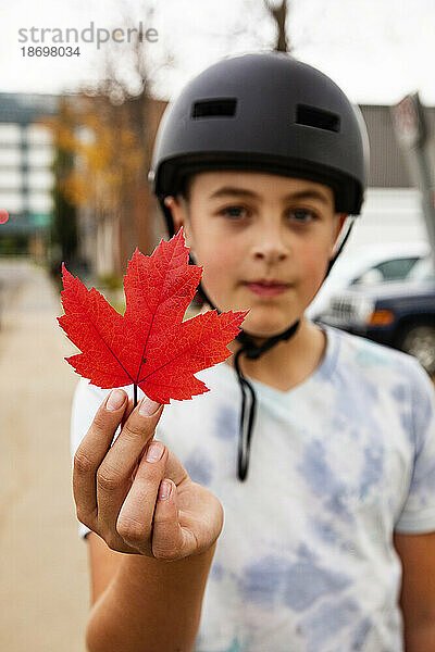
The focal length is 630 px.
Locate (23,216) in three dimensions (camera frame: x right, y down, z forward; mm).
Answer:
(-440, -248, 1437)

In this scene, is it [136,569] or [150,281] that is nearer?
[150,281]

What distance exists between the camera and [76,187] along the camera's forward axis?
11219mm

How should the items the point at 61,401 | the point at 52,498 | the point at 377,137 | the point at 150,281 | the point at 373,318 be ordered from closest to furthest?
1. the point at 150,281
2. the point at 52,498
3. the point at 61,401
4. the point at 373,318
5. the point at 377,137

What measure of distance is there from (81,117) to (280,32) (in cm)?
445

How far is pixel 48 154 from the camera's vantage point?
538 inches

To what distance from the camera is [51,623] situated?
210 cm

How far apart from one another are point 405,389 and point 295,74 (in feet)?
1.67

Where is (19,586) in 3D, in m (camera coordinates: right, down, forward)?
(-0.70, 0.92, 2.25)

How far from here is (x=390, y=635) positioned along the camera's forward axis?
3.00ft

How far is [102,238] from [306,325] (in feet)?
31.2

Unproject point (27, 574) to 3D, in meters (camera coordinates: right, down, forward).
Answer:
(-0.68, 0.89, 2.27)

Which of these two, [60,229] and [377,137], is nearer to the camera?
[377,137]

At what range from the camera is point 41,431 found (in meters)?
3.42

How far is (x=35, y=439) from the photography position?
348 centimetres

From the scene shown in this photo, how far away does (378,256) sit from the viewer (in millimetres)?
5293

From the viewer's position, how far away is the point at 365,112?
849 cm

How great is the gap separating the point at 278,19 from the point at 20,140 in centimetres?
345

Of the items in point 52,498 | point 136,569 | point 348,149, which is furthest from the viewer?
point 52,498

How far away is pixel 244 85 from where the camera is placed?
94 centimetres

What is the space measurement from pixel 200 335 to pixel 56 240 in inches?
733

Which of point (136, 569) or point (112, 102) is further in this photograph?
point (112, 102)

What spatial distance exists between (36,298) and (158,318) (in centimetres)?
732
